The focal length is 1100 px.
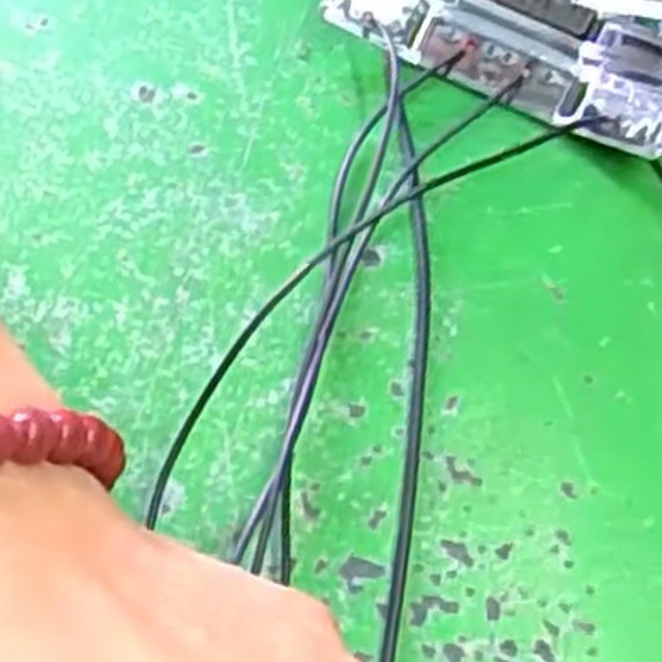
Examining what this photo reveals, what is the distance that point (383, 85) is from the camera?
291mm

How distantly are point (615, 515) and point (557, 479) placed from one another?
14 mm

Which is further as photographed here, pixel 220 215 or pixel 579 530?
pixel 220 215

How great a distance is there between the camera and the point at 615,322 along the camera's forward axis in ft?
0.875

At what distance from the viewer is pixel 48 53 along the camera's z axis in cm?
29.3

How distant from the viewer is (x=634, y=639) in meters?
0.231

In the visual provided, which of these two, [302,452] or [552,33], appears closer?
[302,452]

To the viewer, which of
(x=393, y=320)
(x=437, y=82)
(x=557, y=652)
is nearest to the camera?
(x=557, y=652)

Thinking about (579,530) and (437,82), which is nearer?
(579,530)

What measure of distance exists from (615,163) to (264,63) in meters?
0.097

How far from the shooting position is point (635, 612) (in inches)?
9.20

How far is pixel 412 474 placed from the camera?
9.59 inches

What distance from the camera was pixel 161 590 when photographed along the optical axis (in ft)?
0.539

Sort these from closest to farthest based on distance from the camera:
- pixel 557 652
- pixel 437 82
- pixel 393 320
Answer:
pixel 557 652 → pixel 393 320 → pixel 437 82

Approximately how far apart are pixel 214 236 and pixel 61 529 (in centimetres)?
12.1

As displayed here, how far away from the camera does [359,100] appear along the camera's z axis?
0.950 feet

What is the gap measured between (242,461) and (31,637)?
0.102 m

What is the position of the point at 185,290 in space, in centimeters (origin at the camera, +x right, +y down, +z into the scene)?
(-3.5, -1.0, 26.2)

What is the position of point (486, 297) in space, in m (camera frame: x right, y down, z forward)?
(0.037, -0.008, 0.265)

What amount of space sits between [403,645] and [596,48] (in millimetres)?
167

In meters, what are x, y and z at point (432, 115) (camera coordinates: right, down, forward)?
(0.027, -0.057, 0.290)

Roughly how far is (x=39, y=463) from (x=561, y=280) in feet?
0.486

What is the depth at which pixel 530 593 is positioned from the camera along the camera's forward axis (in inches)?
9.18
